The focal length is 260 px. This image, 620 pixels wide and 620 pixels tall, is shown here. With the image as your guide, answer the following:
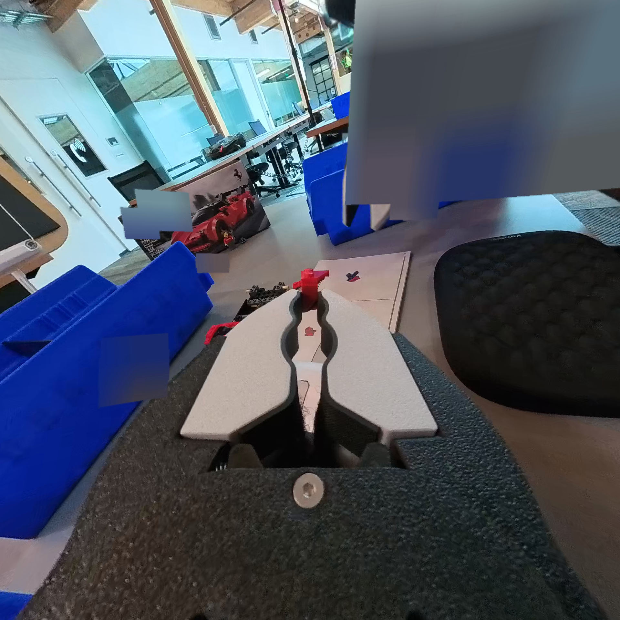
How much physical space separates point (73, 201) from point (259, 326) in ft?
17.720

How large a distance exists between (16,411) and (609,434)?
1.193 ft

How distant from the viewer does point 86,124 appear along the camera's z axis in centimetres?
410.6

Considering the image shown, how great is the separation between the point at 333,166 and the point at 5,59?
18.604 ft

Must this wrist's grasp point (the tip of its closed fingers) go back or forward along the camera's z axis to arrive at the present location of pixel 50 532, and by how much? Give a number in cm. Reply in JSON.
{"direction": "forward", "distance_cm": 5.1}

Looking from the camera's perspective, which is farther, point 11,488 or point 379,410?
point 11,488

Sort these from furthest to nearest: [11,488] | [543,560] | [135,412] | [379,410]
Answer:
1. [135,412]
2. [11,488]
3. [379,410]
4. [543,560]

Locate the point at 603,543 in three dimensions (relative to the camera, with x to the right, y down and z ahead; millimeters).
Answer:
(121, 96, 107)

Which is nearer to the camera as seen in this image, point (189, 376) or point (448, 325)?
point (189, 376)

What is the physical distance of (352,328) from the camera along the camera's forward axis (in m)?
0.098

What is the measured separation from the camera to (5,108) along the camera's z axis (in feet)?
10.883

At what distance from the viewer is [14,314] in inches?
12.92

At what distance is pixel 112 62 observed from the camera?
399.8cm

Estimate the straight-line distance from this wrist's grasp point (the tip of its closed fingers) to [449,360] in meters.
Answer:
0.119

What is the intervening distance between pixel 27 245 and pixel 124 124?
19.618 ft

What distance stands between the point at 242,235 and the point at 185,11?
7.209 meters

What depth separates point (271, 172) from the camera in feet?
14.303

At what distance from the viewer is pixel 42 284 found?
129.68 inches

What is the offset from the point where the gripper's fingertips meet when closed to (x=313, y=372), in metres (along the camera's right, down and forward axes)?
(0.003, 0.059, 0.064)

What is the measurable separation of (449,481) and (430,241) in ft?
1.065

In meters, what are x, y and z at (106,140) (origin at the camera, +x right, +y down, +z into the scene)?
(-3.415, -2.836, 4.364)

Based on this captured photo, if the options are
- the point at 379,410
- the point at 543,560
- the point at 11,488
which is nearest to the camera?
the point at 543,560

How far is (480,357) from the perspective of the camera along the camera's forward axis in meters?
0.168

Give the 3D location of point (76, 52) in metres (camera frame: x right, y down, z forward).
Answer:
(-3.497, -3.850, 3.894)

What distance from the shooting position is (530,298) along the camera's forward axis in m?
0.188

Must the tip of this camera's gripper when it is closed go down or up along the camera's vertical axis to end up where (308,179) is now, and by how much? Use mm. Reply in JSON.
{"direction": "up", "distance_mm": 255}

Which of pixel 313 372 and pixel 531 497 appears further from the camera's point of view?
pixel 313 372
